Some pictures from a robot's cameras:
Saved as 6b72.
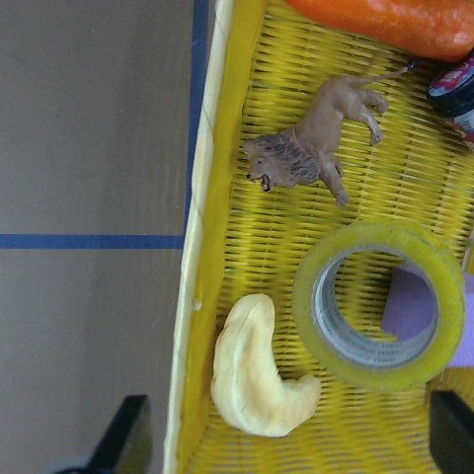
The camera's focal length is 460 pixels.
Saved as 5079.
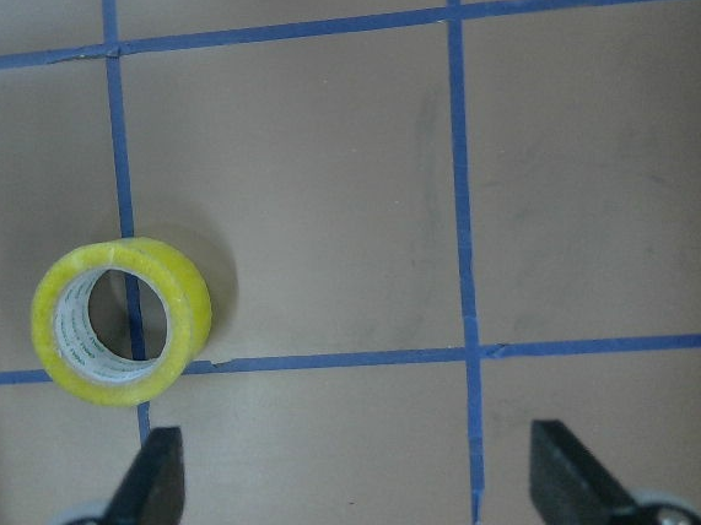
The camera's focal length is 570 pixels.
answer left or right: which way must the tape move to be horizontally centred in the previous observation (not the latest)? Left.
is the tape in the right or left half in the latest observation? Left.
